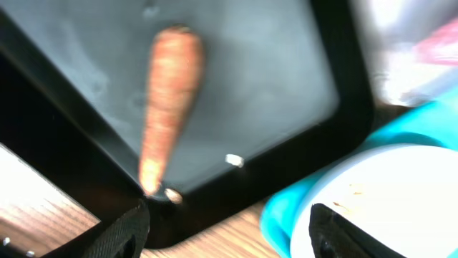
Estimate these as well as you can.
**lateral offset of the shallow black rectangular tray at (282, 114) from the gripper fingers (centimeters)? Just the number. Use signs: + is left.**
-4.0

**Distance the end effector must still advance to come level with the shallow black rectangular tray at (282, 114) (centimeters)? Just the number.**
8.9

